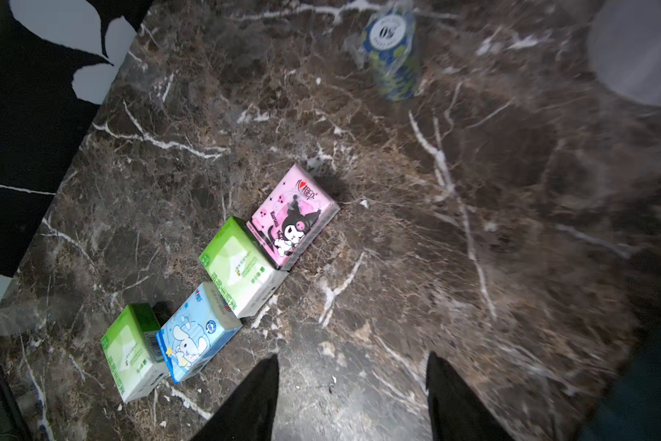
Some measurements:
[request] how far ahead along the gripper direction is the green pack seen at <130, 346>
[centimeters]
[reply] 10.5 cm
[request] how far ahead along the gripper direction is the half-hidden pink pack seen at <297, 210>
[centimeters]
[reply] 13.0 cm
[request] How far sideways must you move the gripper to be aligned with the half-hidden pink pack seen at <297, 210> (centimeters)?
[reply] Left: 4.5 cm
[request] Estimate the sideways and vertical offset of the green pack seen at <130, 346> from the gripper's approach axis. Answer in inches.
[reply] Left: 8.6 in; down: 4.8 in
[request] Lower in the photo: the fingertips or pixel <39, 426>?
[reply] Pixel <39, 426>
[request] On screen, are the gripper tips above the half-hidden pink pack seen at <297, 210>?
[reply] No
